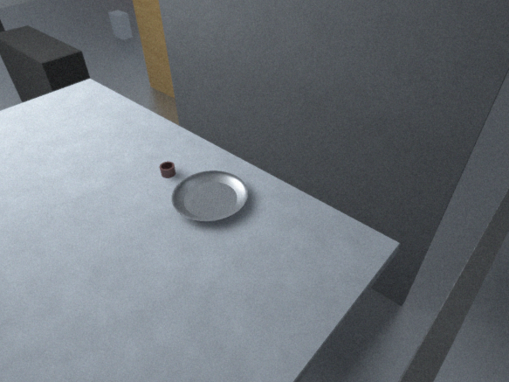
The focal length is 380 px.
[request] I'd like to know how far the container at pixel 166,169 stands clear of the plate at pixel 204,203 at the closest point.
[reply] Approximately 4.4 centimetres.
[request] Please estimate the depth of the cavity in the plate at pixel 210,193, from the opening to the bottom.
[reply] Approximately 1.5 centimetres.
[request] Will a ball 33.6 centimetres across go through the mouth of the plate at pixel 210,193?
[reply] No.
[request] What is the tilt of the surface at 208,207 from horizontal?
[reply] Approximately 0 deg.
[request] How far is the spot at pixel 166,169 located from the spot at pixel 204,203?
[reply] Approximately 16.2 centimetres.
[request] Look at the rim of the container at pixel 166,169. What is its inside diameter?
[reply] Approximately 2.8 centimetres.
